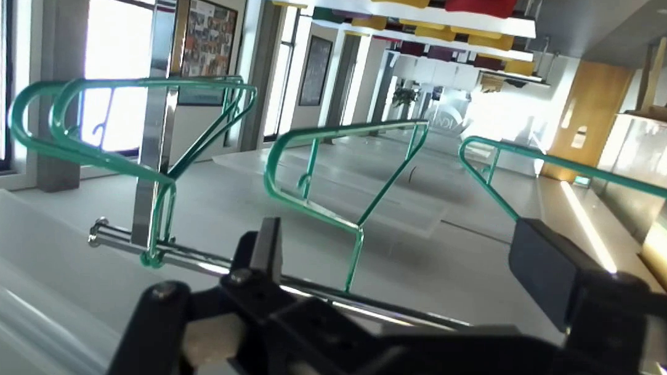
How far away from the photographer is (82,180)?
401.8 cm

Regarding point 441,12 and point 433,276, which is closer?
point 441,12

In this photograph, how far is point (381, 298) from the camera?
10.348 feet

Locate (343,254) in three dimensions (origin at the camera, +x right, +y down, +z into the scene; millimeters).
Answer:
(90, 590, 3768)

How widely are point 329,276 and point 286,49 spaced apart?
4.645 m

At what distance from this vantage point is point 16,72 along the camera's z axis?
10.872 ft

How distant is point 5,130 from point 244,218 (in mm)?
2190

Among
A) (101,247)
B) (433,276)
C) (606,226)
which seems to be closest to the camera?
(101,247)

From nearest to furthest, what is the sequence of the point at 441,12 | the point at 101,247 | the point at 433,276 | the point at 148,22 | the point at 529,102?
the point at 101,247 < the point at 441,12 < the point at 433,276 < the point at 148,22 < the point at 529,102

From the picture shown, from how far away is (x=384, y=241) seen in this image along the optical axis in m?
4.250

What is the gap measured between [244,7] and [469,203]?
4.165m

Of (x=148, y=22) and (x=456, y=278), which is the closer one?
(x=456, y=278)

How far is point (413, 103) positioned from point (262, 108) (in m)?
2.919

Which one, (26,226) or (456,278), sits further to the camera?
(456,278)

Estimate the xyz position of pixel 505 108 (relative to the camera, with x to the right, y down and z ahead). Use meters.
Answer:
(3.069, -1.418, 7.712)

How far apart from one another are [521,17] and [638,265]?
3622 millimetres

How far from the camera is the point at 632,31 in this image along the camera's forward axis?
591.2 cm

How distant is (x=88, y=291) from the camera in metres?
1.705

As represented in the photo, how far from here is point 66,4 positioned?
3209 mm

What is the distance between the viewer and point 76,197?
3.610 m

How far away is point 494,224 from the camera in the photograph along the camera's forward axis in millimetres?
5514

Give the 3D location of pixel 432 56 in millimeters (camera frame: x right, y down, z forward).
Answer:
(1721, -2305, 7455)

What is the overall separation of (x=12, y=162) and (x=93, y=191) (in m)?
0.682
